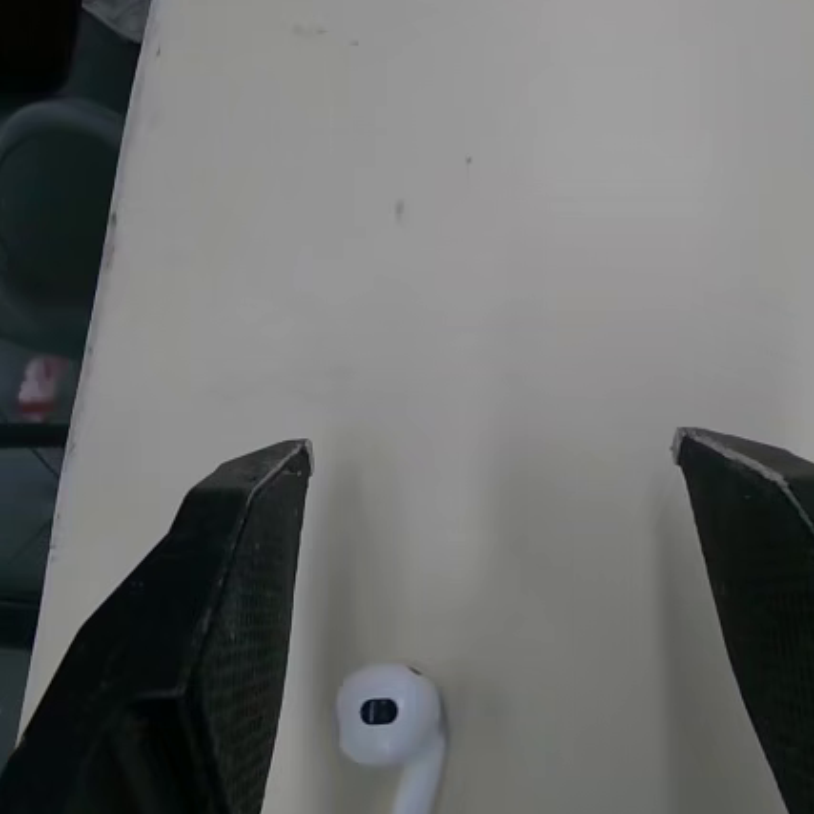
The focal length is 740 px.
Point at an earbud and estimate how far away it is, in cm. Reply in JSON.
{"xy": [389, 710], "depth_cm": 11.6}
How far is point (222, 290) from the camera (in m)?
0.129
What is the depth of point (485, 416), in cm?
12.3
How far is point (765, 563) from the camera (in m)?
0.078
